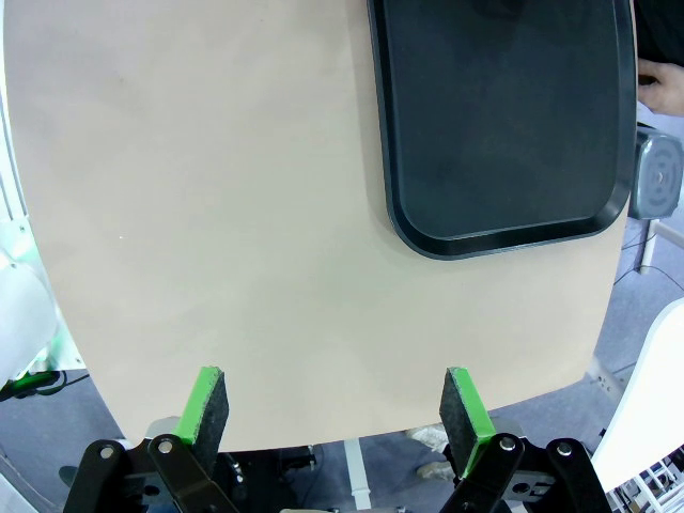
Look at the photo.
How far is the point at x=360, y=352 from where the picture was taken?
Answer: about 36.4 centimeters
If I'm looking through this camera, how far away is the point at x=128, y=354?
Answer: about 33.4 centimeters
Estimate how far from the lens the point at x=352, y=107 is.
Answer: about 27.0 centimeters
Quick one: depth of the point at x=514, y=241?
Answer: about 32.1 centimeters
Guess how far the point at x=364, y=343 is from the lens.
Answer: about 36.1 centimeters
